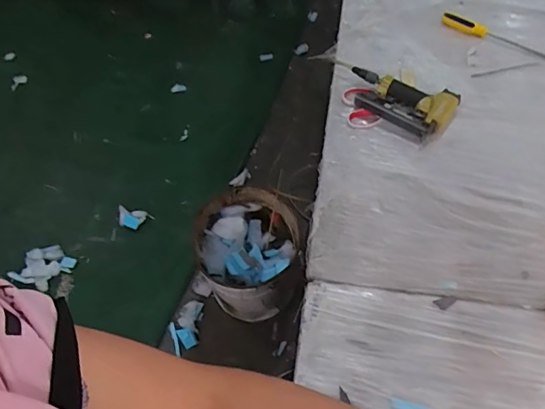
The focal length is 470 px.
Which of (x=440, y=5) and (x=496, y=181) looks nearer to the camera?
(x=496, y=181)

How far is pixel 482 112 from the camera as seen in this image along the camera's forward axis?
1057 millimetres

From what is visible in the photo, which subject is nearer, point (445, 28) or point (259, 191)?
point (445, 28)

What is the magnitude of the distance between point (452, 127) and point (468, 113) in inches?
2.45

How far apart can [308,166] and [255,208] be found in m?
0.41

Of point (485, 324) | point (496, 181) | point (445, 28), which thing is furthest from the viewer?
point (445, 28)

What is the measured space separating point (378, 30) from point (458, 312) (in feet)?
2.28

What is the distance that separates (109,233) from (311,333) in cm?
100.0

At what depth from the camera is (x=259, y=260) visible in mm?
1293

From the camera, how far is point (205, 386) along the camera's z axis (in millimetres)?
331

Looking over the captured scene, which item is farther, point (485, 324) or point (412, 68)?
point (412, 68)

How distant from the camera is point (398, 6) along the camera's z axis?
3.994ft

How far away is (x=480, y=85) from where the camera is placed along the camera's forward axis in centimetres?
110.1

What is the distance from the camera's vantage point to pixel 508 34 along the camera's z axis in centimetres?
117.7

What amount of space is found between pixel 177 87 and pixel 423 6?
1023 mm

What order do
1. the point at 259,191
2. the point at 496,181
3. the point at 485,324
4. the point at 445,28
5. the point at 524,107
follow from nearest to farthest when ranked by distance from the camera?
the point at 485,324 → the point at 496,181 → the point at 524,107 → the point at 445,28 → the point at 259,191

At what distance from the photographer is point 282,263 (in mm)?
1280

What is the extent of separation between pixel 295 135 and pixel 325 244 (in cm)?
80.5

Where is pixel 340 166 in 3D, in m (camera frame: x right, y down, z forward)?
(0.144, -0.080, 1.003)

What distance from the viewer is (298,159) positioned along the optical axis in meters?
1.64

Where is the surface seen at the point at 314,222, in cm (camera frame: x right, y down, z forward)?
(8.5, 3.6, 93.6)

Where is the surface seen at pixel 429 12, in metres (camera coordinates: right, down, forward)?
(0.398, -0.488, 1.196)

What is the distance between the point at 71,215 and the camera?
1.68m
